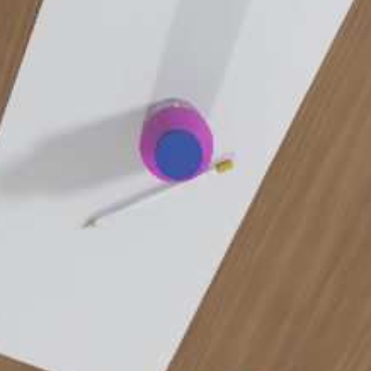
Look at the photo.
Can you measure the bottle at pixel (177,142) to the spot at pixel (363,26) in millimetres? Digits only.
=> 215
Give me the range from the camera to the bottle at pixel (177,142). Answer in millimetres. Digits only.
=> 355
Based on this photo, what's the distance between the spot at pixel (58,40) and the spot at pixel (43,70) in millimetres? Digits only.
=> 27
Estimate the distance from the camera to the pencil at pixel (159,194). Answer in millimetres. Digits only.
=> 489
